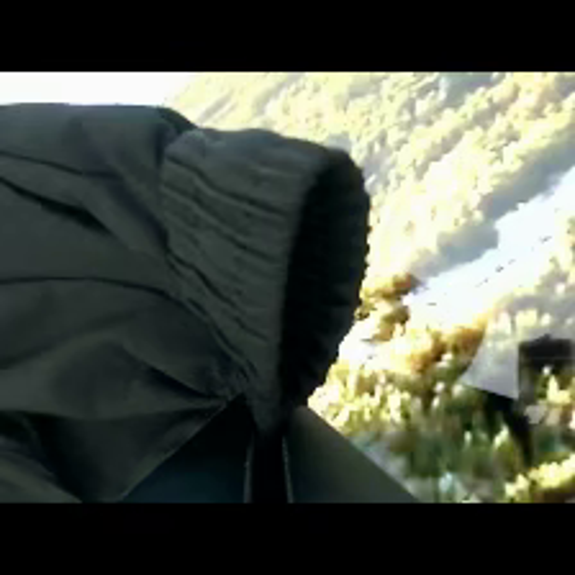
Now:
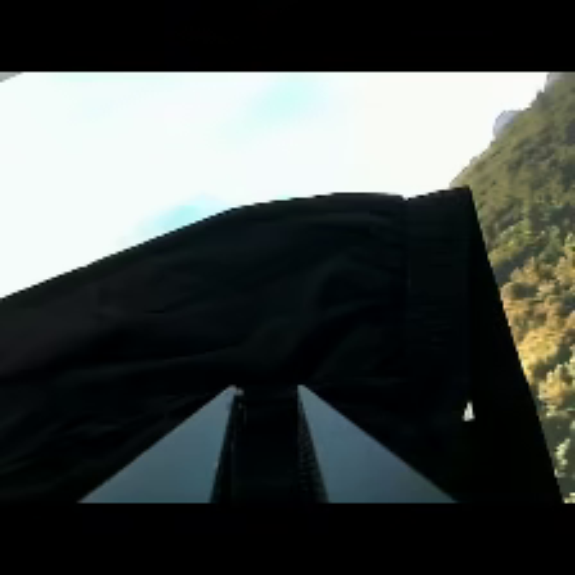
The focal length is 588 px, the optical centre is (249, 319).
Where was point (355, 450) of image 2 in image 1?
on the gripper
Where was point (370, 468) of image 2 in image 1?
on the gripper
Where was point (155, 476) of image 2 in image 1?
on the gripper
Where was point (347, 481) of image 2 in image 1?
on the gripper
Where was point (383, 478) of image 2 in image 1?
on the gripper
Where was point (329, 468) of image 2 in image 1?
on the gripper
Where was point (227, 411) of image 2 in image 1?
on the gripper
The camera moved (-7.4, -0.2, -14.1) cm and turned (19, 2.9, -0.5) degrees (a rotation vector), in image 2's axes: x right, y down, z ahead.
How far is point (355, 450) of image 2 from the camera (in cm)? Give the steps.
Match in image 1: it moves with the camera, so can't triangulate
Depth: about 12.3 cm
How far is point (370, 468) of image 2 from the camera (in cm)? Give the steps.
Match in image 1: it moves with the camera, so can't triangulate
Depth: about 11.5 cm
